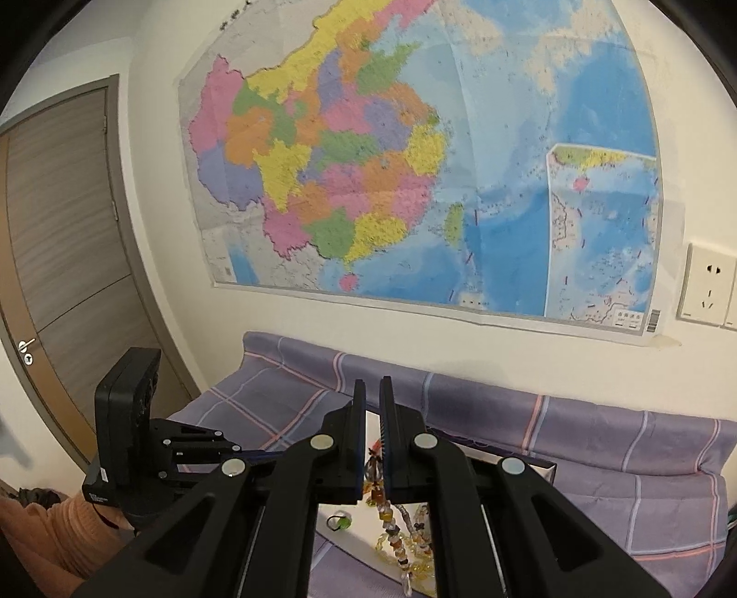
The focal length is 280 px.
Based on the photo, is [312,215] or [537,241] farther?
[312,215]

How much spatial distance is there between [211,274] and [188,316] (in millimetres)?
487

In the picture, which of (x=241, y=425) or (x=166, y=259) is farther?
(x=166, y=259)

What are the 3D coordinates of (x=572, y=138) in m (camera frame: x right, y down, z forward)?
(0.195, -0.173, 0.177)

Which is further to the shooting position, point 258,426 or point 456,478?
point 258,426

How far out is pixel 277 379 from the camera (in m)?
0.523

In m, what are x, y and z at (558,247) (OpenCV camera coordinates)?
(0.194, -0.074, 0.239)

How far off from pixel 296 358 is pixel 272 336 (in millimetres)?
98

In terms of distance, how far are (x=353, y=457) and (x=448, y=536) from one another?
0.038 meters

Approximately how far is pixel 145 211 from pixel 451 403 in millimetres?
1413

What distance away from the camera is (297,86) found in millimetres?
299

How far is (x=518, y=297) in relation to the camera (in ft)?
0.951

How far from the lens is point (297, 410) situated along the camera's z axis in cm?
44.2

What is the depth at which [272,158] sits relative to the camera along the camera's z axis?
389 millimetres

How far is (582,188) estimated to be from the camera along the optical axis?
196mm

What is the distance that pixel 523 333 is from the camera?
308 mm

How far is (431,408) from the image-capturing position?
1.336 ft

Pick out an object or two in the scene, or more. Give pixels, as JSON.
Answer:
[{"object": "wooden door", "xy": [61, 240]}]
